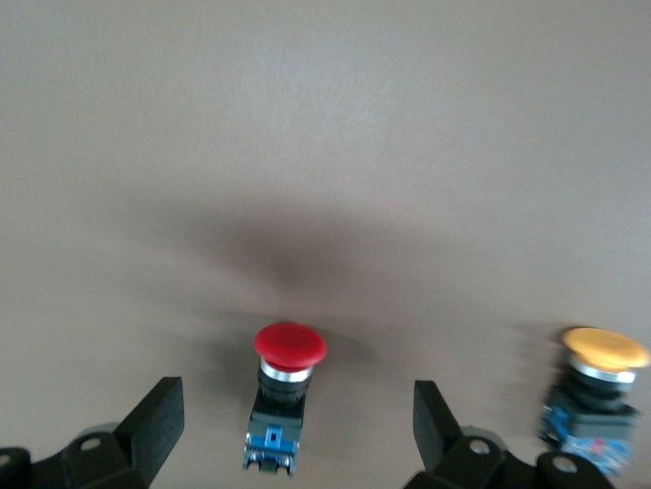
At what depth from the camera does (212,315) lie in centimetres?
23.2

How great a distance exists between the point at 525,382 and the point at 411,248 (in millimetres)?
114

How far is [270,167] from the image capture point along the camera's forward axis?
21.6cm

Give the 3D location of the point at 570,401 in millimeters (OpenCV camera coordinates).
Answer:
(142, 92, 229)

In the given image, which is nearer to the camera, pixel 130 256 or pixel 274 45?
pixel 274 45

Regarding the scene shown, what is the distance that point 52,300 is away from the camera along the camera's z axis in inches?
8.99

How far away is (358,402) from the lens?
24.5 centimetres

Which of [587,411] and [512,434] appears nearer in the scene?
[587,411]

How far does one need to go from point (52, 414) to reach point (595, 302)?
0.340 m

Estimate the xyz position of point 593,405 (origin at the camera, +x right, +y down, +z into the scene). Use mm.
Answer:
(151, 91, 222)

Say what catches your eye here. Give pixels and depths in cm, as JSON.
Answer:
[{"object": "red-capped button", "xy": [288, 348], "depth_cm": 20.6}, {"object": "orange-yellow button", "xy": [604, 352], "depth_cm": 21.5}]

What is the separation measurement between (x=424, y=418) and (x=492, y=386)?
138 mm

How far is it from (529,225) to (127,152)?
0.749ft

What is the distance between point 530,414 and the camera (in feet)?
0.815

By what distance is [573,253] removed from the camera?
0.228 meters

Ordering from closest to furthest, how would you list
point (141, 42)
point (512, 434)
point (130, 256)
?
point (141, 42)
point (130, 256)
point (512, 434)

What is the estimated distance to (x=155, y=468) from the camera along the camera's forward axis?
12.6 cm

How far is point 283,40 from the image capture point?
20.3cm
